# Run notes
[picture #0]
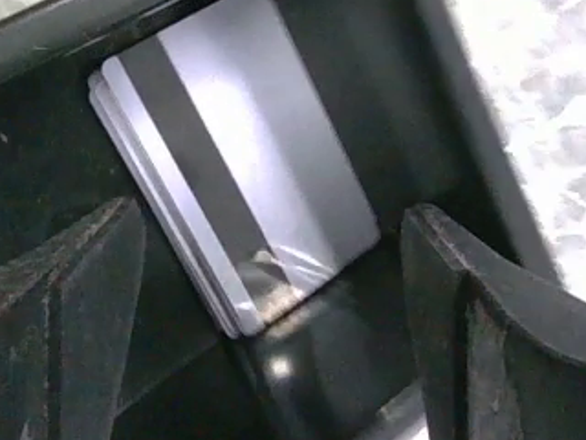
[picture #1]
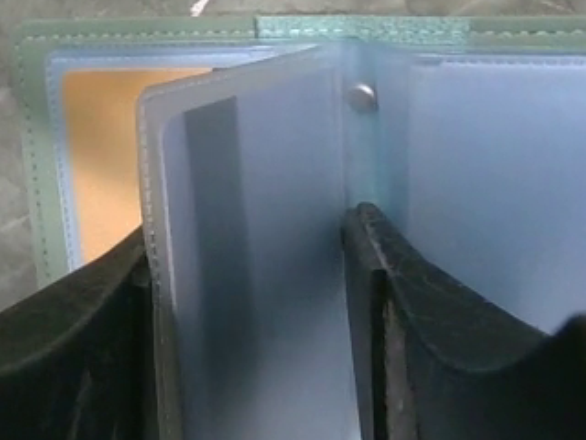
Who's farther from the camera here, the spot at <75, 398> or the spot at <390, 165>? spot at <390, 165>
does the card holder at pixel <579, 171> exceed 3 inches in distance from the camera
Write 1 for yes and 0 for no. 1
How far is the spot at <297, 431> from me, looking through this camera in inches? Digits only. 5.7
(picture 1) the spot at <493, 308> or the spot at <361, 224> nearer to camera spot at <493, 308>
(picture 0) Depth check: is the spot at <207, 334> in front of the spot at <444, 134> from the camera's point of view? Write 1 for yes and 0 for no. 0
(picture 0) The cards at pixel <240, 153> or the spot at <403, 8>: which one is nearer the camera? spot at <403, 8>
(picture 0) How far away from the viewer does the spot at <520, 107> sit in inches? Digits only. 10.8
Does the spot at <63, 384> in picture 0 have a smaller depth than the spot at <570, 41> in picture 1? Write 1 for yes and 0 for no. 1
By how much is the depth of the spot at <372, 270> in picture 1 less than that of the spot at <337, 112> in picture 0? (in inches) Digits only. 4.3
